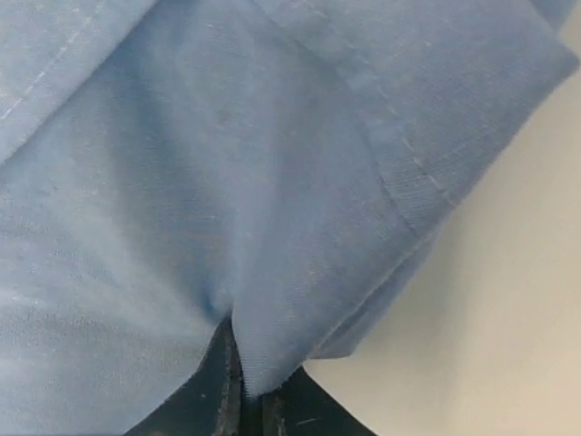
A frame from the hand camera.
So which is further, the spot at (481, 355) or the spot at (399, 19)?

the spot at (481, 355)

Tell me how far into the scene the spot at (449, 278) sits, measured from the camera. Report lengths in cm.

17.3 centimeters

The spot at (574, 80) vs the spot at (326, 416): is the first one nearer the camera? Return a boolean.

false

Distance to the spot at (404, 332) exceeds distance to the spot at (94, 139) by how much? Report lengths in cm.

4.2 centimeters

